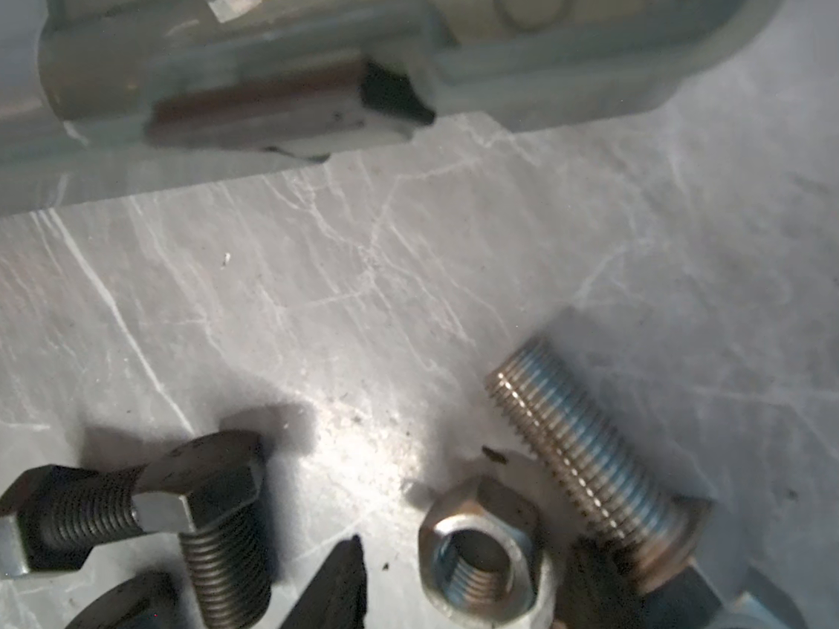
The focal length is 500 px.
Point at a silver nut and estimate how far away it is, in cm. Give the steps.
Pixel: (482, 521)
Edge pixels: (419, 554), (540, 554)
Apparent size = 540 - 419 = 121 px
Real size ≈ 2.5 cm
Distance from the camera = focal length × real size / apparent size = 500 × 2.5 / 121 = 10.3 cm
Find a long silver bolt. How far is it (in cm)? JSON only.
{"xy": [640, 521], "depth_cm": 8.6}
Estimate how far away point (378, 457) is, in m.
0.12
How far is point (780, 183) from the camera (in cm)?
8.9
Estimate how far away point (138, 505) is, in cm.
10.5
